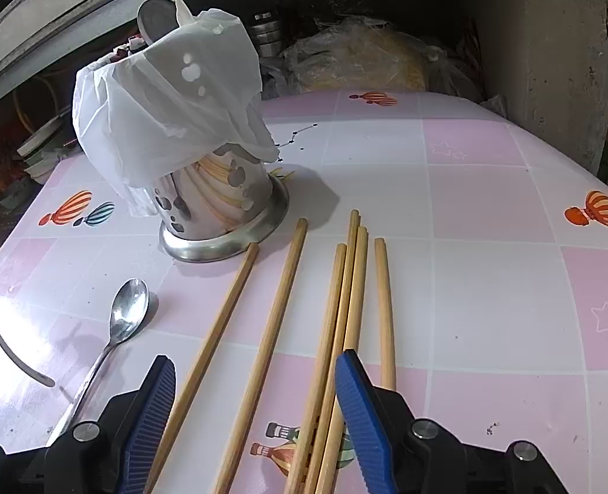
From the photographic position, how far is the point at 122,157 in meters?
0.194

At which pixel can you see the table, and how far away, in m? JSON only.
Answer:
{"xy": [520, 296], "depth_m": 0.195}

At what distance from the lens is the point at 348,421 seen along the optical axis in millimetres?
101

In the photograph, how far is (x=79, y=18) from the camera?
12.74 inches

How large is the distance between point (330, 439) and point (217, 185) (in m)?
0.178

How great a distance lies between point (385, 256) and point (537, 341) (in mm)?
114

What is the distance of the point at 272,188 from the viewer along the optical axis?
299 millimetres

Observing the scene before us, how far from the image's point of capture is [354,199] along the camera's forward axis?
0.289 metres

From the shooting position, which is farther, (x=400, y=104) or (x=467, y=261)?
(x=400, y=104)

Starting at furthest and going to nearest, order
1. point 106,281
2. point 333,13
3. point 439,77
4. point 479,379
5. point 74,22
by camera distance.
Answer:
point 333,13, point 439,77, point 74,22, point 106,281, point 479,379

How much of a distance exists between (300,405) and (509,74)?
465 mm

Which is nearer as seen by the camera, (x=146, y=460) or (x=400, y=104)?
(x=146, y=460)

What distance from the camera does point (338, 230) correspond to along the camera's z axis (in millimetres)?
267

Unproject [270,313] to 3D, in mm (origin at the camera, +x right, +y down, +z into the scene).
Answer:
(-20, 41, 220)

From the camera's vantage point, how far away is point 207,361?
0.205m

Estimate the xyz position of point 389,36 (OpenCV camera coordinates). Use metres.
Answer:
(0.134, -0.306, 0.451)

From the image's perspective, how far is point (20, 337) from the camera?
250 mm

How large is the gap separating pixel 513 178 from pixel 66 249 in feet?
1.478
